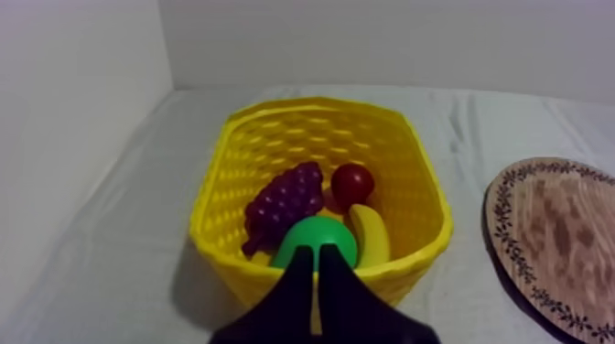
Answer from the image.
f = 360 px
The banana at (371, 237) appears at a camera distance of 0.33 meters.
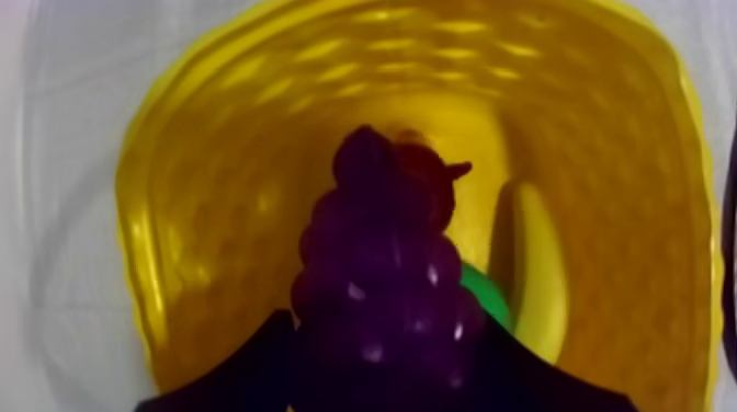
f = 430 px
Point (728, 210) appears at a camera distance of 0.19 meters.
